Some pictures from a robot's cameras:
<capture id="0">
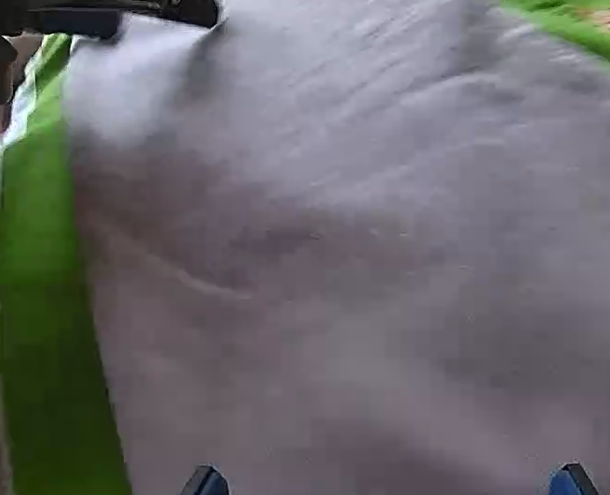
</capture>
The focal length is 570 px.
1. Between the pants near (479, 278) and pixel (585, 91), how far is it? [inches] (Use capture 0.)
4
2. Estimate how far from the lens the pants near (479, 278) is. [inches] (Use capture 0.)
7
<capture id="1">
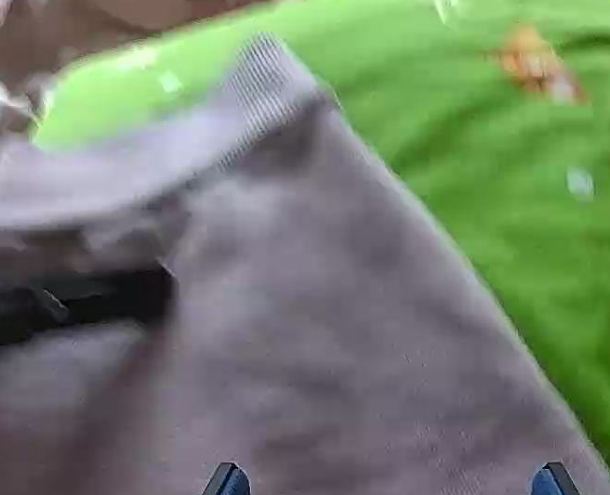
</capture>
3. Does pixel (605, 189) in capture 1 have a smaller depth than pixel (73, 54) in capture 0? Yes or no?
Yes
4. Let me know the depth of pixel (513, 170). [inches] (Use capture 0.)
8
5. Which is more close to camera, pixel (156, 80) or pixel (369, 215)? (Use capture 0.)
pixel (369, 215)
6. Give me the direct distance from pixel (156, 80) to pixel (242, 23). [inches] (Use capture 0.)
2
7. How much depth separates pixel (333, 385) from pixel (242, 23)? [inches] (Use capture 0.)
5
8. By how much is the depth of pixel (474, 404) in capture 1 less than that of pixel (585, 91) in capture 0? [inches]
3
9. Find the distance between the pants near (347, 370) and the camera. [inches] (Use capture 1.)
6
